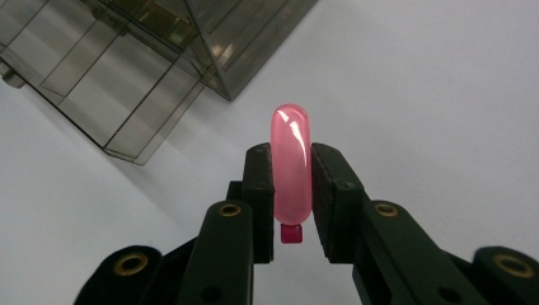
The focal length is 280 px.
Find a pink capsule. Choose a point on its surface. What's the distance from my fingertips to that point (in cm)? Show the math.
Where the fingertips would meet: pixel (290, 168), depth ≈ 11.2 cm
Pink capsule: pixel (290, 130), depth ≈ 8.9 cm
Forward = object depth - fingertip depth = 8.9 - 11.2 = -2.3 cm
Right of the fingertips ≈ -0.2 cm
Down from the fingertips ≈ -1.4 cm
Total distance = √(forward² + right² + down²) = √((-2.3)² + (-0.2)² + (-1.4)²) = 2.7 cm
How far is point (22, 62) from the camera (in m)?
0.238
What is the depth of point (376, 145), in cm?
18.3
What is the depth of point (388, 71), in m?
0.198
